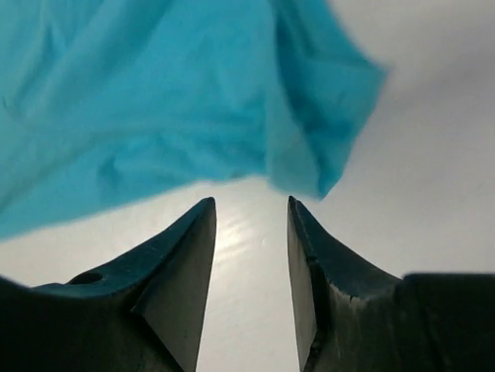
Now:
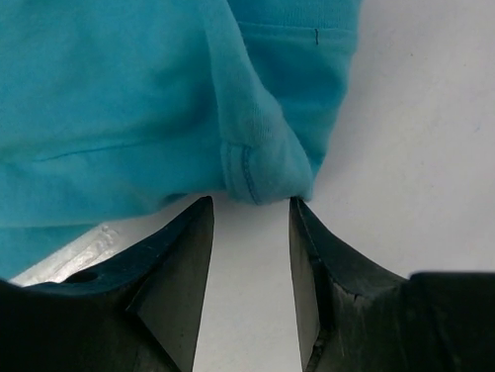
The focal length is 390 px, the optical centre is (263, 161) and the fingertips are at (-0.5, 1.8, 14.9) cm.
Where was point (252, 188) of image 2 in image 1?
[284, 183]
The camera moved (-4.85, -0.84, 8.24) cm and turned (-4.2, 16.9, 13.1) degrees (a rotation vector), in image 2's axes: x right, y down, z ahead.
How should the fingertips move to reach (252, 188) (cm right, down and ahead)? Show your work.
Match in image 1: (284, 183)
Lens distortion: small
Corrected for the turn = (284, 183) rotated by (4.2, -16.9, -13.1) degrees = (169, 163)
Parallax in x = 169 − 252 = -83 px
Pixels from centre = 169 − 263 = -94 px
Depth = (focal length × move right − pixels from centre × move ahead) / parallax = (390 × (-4.85) − (-94) × 8.24) / (-83) = (-1891.5 − (-774.56)) / (-83) = -1116.94 / (-83) = 13.5 cm
Right of the camera = (x − centre x) × depth / focal length = (252 − 263) × 13.5 / 390 = -0.4 cm
Down from the camera = (y − centre y) × depth / focal length = (188 − 161) × 13.5 / 390 = 0.9 cm
Offset = (right, down, depth) − fingertips = (-0.4, 0.9, 13.5) − (-0.5, 1.8, 14.9) = (0.1, -0.9, -1.4) cm
Would closing now pinch that exact spot? maybe
